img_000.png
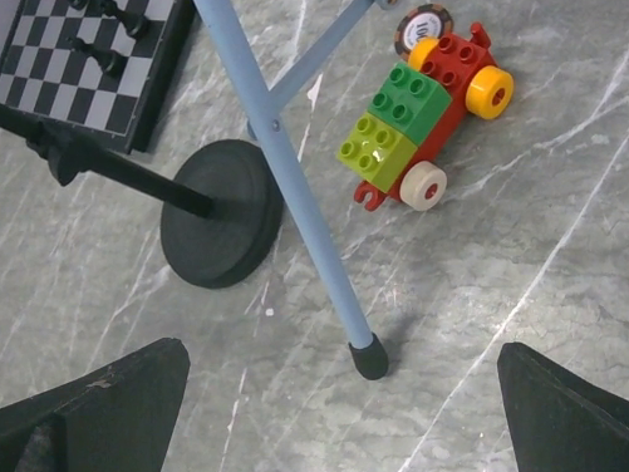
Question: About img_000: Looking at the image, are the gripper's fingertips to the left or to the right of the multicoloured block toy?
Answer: Left

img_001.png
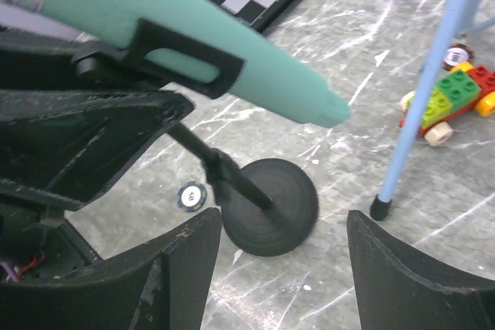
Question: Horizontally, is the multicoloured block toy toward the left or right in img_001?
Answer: Right

